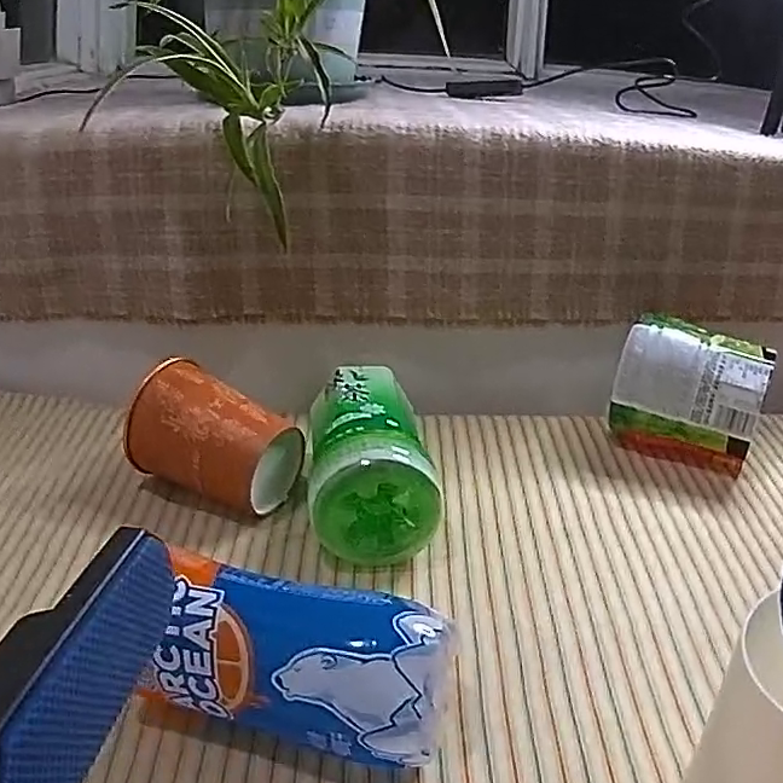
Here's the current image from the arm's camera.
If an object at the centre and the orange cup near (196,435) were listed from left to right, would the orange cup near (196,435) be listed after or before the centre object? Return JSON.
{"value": "before"}

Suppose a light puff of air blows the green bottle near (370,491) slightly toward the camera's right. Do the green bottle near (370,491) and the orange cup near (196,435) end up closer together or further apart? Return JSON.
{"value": "further apart"}

